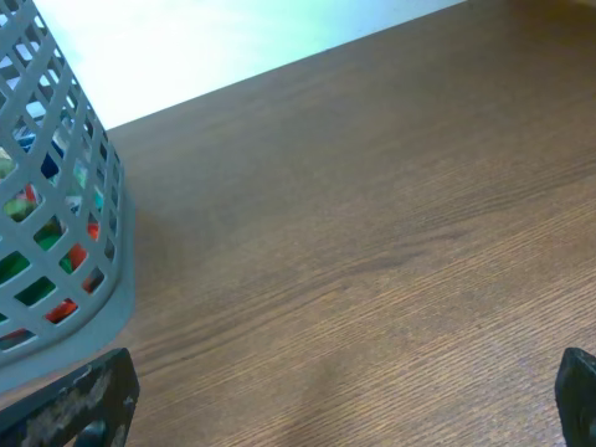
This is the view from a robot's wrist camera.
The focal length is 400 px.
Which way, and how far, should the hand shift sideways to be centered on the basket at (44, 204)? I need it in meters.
left: 0.172 meters

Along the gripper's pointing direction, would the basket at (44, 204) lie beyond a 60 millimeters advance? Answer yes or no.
yes

